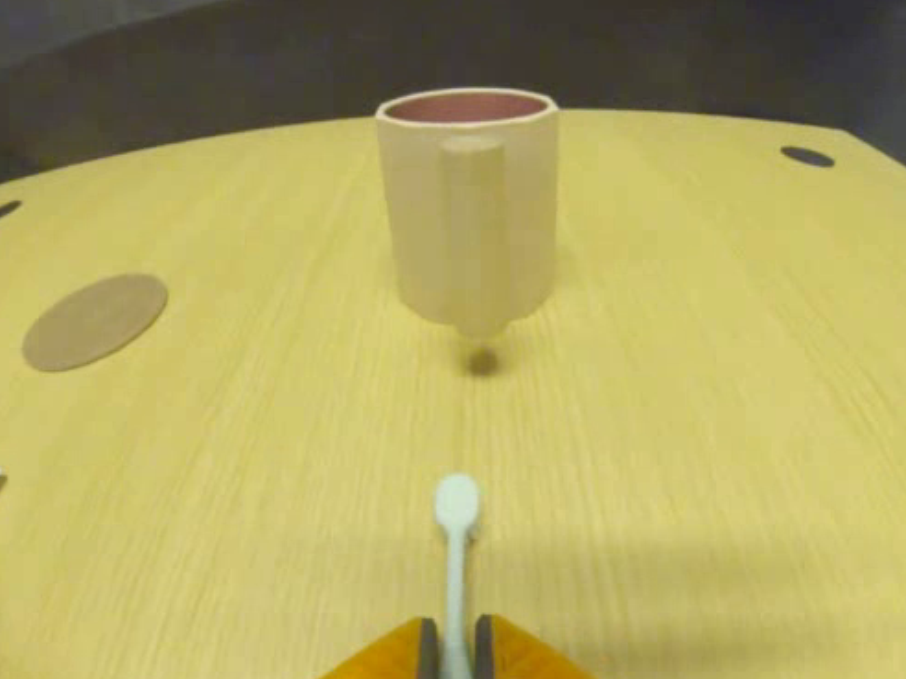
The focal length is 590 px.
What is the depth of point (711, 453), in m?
0.20
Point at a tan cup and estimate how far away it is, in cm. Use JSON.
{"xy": [472, 135], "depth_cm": 20.2}
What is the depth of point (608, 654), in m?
0.14
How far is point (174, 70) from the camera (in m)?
0.51
